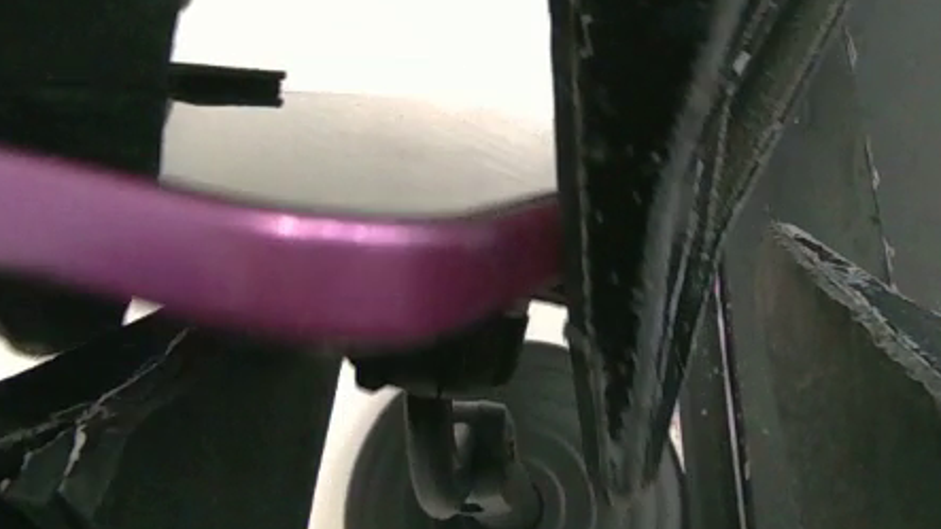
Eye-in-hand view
Can you see if the purple phone is left of the fingertips?
yes
